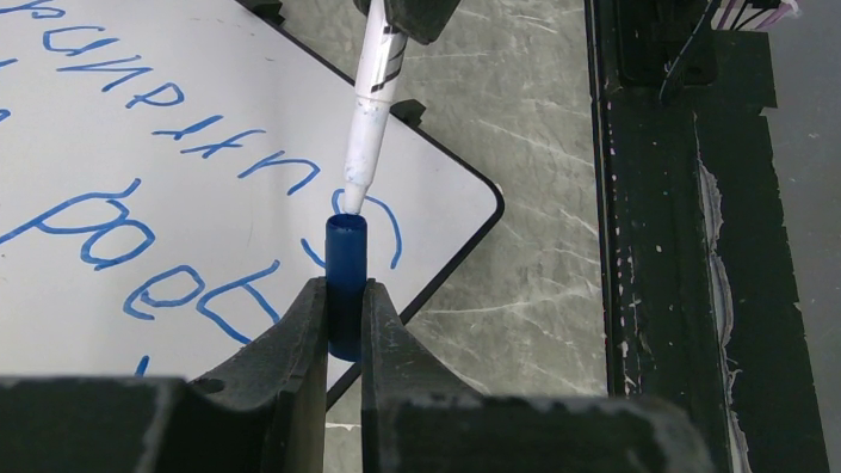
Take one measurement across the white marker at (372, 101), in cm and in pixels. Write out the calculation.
Actual size ≈ 4.5 cm
Edge pixels: (351, 212), (388, 23)
Apparent size = √((388 − 351)² + (212 − 23)²) = 193 px
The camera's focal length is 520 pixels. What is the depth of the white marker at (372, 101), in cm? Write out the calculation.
Depth = focal length × actual size / apparent size = 520 × 4.5 / 193 = 12.1 cm
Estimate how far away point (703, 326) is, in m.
0.342
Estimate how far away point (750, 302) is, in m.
0.343
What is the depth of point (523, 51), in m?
0.415
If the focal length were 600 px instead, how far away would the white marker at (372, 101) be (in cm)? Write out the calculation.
Depth = focal length × actual size / apparent size = 600 × 4.5 / 193 = 14.0 cm
